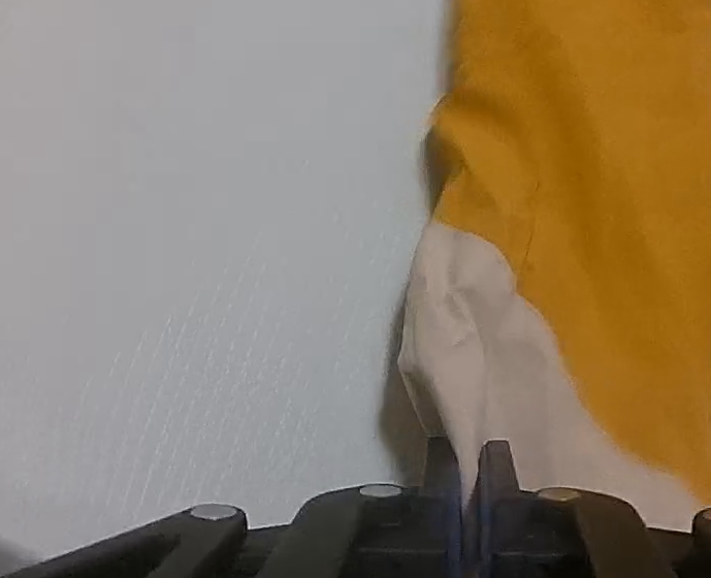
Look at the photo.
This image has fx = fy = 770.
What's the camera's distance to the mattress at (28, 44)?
Around 9.3 in.
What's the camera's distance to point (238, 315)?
Around 7.8 in.
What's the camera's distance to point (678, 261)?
Around 8.1 in.
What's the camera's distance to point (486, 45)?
Around 9.2 in.
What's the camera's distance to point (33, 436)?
Around 7.0 in.
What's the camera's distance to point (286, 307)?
Around 7.9 in.
